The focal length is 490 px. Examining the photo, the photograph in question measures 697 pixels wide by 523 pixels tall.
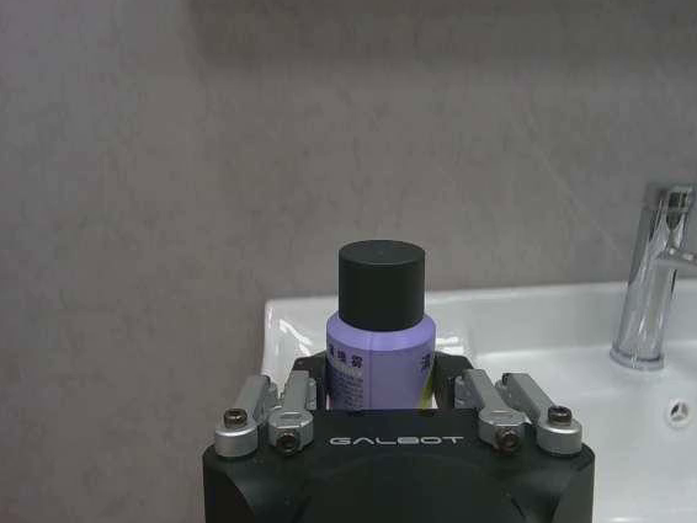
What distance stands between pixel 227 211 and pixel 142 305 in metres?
0.136

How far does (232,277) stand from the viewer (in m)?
0.515

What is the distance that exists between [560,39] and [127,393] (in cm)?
59.7

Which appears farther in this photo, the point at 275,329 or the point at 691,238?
the point at 691,238

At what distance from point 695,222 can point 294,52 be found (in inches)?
19.58

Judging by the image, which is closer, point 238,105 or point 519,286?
point 238,105

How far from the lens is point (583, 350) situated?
21.24 inches

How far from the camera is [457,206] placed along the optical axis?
1.724ft

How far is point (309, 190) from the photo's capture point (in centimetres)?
50.3

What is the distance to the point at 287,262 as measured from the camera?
1.700 ft

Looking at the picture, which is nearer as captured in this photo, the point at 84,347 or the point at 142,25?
the point at 142,25

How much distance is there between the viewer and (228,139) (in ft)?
1.585

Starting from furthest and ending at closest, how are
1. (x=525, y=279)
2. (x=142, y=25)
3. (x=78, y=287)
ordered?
(x=525, y=279) → (x=78, y=287) → (x=142, y=25)

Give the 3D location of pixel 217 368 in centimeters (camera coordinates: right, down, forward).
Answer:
(-14.4, 11.8, 53.7)

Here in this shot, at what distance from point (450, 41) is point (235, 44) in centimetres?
21.3

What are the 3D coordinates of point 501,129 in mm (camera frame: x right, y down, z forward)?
(163, -140, 512)

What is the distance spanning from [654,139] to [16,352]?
0.728 metres

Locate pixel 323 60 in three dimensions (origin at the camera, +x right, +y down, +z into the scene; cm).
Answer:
(-2.5, -19.8, 47.6)

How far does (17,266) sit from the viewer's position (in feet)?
1.605

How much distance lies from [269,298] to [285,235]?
71 millimetres

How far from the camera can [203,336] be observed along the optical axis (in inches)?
20.73

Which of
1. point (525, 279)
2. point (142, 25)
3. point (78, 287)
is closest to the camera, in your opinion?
point (142, 25)

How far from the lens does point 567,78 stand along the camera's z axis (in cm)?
50.8
